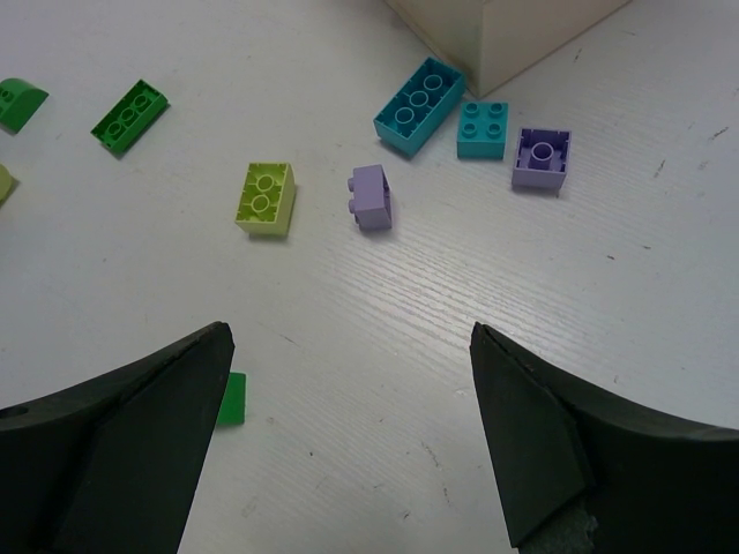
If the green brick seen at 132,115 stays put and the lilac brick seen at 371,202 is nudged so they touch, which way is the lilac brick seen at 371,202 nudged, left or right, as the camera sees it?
Left.
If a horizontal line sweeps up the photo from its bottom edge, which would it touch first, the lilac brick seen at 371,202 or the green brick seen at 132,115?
The lilac brick.
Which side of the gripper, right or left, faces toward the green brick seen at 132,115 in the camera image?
Left.
